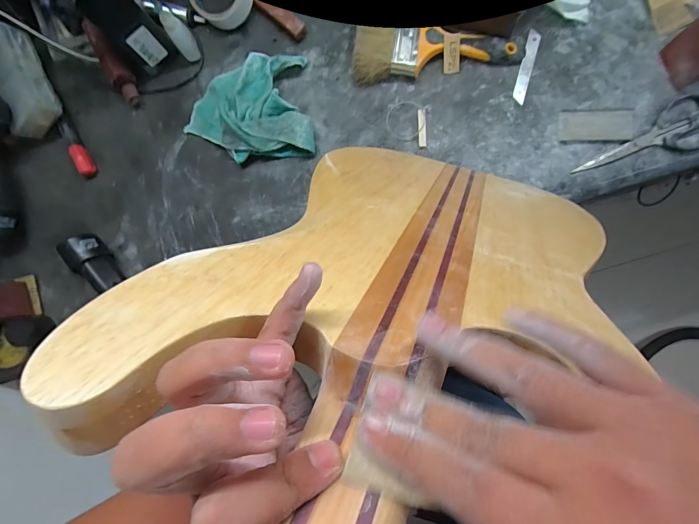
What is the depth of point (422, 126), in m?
0.472
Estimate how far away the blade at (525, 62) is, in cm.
47.2
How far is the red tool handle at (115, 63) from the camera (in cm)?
45.0
